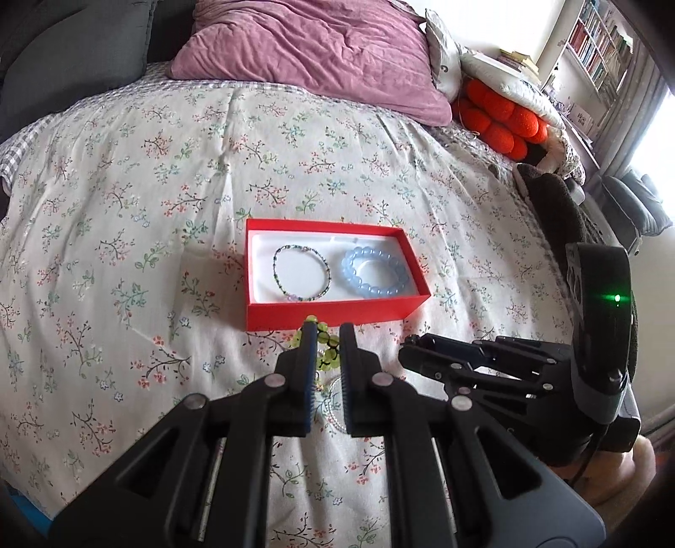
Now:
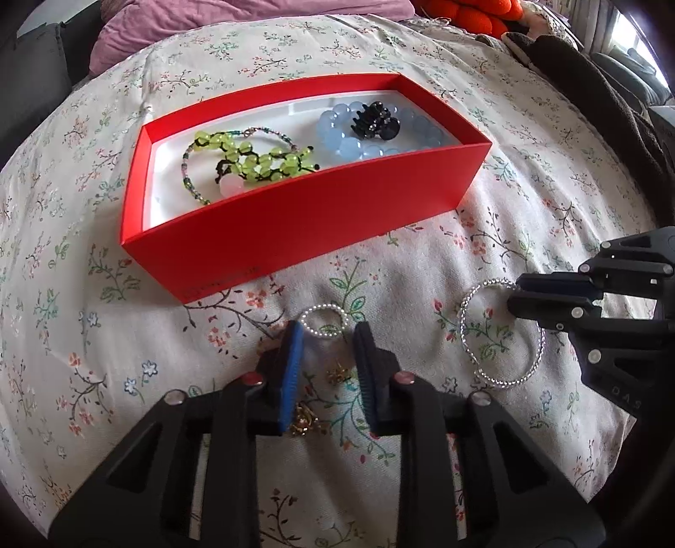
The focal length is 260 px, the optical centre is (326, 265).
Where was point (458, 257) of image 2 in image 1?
[392, 348]
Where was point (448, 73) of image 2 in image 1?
[448, 204]
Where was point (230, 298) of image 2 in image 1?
[273, 335]
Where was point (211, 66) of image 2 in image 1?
[281, 148]
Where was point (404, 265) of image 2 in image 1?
[363, 344]
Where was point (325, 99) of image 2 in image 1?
[352, 238]
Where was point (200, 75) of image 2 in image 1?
[271, 153]
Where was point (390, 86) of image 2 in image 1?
[393, 235]
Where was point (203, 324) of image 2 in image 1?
[255, 344]
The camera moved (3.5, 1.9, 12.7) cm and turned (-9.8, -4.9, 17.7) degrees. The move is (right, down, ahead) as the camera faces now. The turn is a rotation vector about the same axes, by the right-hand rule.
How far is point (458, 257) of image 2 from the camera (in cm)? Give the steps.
In image 1: (392, 348)
Lens distortion: too large to triangulate
Depth by eye ≈ 13.7 cm
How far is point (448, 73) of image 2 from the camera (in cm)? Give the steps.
In image 1: (448, 204)
Lens distortion: too large to triangulate
Depth by eye ≈ 26.4 cm
